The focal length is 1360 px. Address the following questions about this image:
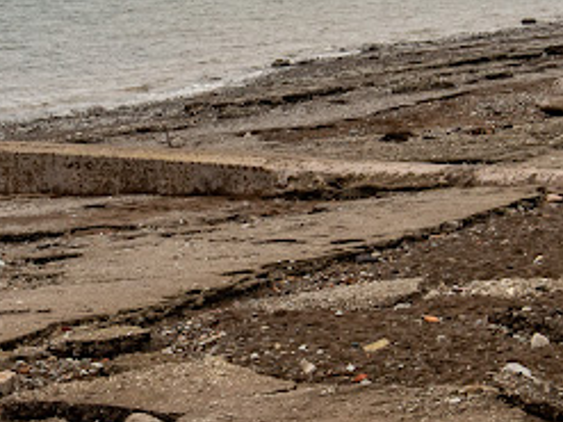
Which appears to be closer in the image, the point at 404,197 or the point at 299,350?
the point at 299,350

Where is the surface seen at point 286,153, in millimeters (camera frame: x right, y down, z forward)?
(40, -502, 11929)

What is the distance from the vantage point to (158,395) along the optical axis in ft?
18.6

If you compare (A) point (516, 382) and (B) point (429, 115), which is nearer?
(A) point (516, 382)

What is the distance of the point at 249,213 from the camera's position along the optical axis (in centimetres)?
988

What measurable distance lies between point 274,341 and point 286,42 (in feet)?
77.4

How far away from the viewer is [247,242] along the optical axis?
8786 millimetres

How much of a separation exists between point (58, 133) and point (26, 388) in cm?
1095

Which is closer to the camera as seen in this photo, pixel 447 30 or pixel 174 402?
pixel 174 402

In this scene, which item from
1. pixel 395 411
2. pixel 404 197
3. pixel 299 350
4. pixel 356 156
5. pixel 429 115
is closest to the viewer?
pixel 395 411

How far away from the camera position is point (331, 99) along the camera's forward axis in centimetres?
1802

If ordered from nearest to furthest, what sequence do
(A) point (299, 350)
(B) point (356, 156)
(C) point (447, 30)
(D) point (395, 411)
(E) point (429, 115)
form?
(D) point (395, 411) < (A) point (299, 350) < (B) point (356, 156) < (E) point (429, 115) < (C) point (447, 30)

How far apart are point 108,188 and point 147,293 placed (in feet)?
11.4

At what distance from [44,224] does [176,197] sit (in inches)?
48.4

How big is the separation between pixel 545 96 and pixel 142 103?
304 inches

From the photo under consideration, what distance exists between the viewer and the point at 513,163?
10936 millimetres

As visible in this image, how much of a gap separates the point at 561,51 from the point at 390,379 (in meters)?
16.2

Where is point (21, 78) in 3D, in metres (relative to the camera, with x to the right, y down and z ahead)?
(-4.85, -2.47, 25.12)

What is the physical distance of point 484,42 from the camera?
25247mm

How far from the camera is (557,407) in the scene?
16.7ft

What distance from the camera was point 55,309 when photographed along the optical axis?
24.4 ft

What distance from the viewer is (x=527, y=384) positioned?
524 centimetres

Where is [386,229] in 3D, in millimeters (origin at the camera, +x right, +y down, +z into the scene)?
(682, 116, 8886)
